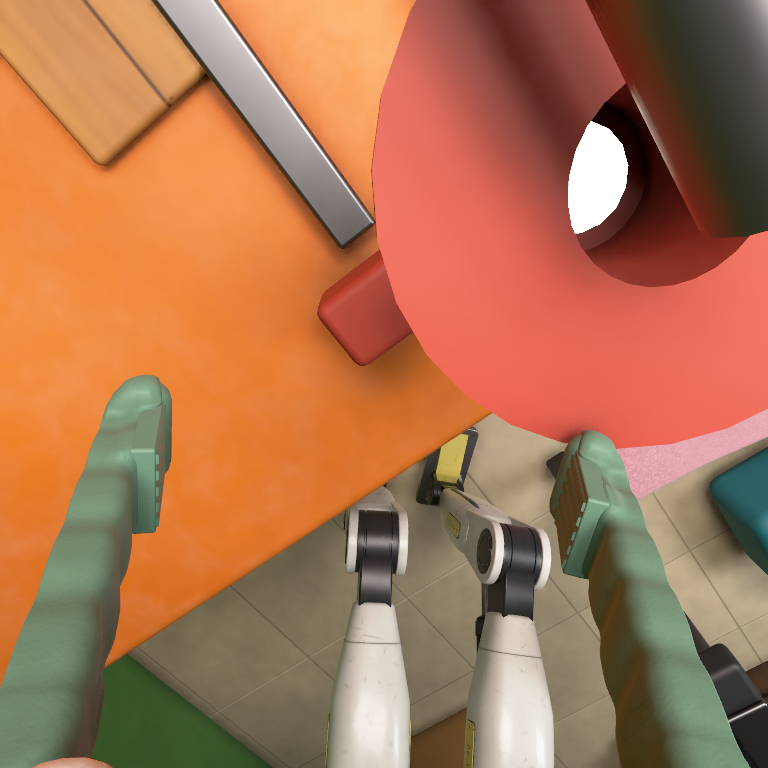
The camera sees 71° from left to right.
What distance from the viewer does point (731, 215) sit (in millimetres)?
103

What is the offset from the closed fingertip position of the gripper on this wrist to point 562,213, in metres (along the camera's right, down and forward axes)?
(0.055, -0.069, -0.024)

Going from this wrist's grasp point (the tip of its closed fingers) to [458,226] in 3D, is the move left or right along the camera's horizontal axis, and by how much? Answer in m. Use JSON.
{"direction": "right", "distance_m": 0.026}

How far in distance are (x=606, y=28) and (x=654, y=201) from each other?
13.2cm

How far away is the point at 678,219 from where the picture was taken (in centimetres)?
19.3

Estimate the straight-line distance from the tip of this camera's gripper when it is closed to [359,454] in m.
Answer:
0.317

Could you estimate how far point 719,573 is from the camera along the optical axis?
1481 mm

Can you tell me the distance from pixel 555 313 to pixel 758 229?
0.065m

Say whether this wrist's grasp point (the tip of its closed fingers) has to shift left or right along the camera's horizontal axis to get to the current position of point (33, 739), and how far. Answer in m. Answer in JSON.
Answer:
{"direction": "left", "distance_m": 0.039}

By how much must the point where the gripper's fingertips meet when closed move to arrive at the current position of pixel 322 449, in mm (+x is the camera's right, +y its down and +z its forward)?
(-52, 39, 310)

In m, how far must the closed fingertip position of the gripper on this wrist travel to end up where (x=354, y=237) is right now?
0.263

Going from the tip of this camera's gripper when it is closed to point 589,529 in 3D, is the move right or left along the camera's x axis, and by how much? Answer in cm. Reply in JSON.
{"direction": "right", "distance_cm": 5.9}

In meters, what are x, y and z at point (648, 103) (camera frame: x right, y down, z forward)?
(0.050, -0.053, 0.101)

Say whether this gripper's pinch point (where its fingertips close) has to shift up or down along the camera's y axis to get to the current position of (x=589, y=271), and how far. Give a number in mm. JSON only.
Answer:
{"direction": "up", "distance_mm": 54}

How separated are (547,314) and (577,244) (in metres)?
0.022

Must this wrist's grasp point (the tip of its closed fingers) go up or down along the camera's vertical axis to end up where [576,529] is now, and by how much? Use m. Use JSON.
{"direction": "down", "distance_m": 0.019}

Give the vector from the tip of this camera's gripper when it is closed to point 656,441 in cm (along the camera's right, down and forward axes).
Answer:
(9.7, -0.1, 0.5)

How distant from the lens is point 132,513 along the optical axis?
132 millimetres

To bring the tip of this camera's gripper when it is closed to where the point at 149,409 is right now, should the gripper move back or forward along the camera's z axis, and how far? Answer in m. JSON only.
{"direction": "back", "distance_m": 0.026}

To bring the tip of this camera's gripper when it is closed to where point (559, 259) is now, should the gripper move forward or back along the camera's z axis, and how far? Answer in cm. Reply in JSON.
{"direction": "back", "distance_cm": 1.9}
